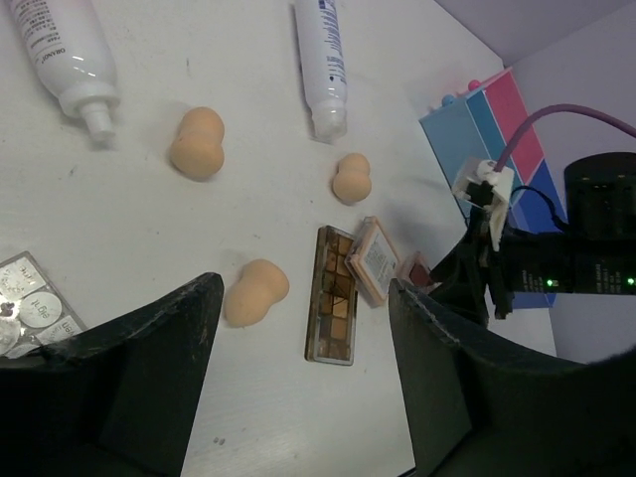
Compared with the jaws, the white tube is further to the left in the image.
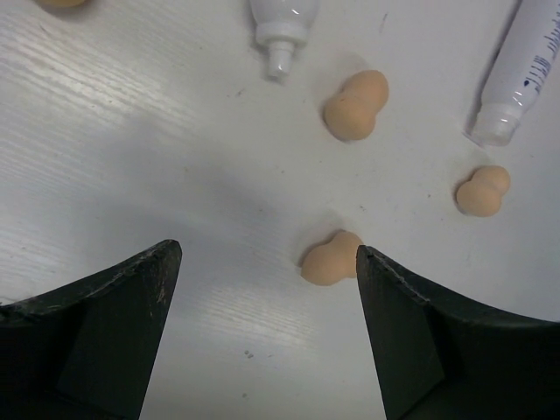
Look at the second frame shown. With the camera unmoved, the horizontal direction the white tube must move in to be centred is left.
